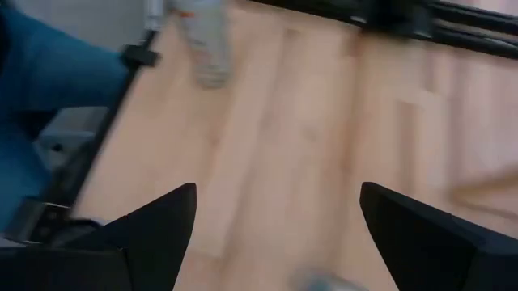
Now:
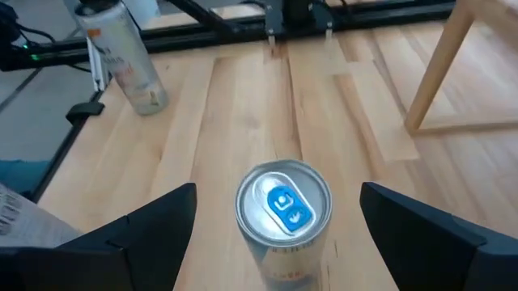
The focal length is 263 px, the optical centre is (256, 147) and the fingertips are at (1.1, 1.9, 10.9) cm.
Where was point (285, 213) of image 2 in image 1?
out of view
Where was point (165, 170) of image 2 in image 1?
[219, 167]
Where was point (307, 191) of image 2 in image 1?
out of view
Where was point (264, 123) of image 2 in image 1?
[321, 141]
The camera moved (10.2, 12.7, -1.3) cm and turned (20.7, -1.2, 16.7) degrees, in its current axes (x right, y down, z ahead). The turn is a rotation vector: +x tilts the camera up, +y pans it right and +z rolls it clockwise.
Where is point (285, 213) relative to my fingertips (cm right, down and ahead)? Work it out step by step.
Match in image 1: out of view, so can't triangulate
Depth by eye ≈ 13.4 cm
Right of the camera = (x - centre x) · depth / focal length = (285 - 256) · 13.4 / 263 = 1.5 cm
Down from the camera = (y - centre y) · depth / focal length = (213 - 147) · 13.4 / 263 = 3.4 cm
From the fingertips = (right, down, depth) - fingertips = (1.5, 3.4, 13.4) - (1.1, 1.9, 10.9) = (0.4, 1.5, 2.5) cm
Between the fingers? no
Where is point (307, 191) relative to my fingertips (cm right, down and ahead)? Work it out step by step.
Match in image 1: out of view, so can't triangulate
Depth by eye ≈ 14.2 cm
Right of the camera = (x - centre x) · depth / focal length = (307 - 256) · 14.2 / 263 = 2.8 cm
Down from the camera = (y - centre y) · depth / focal length = (191 - 147) · 14.2 / 263 = 2.4 cm
From the fingertips = (right, down, depth) - fingertips = (2.8, 2.4, 14.2) - (1.1, 1.9, 10.9) = (1.7, 0.5, 3.3) cm
Between the fingers? no
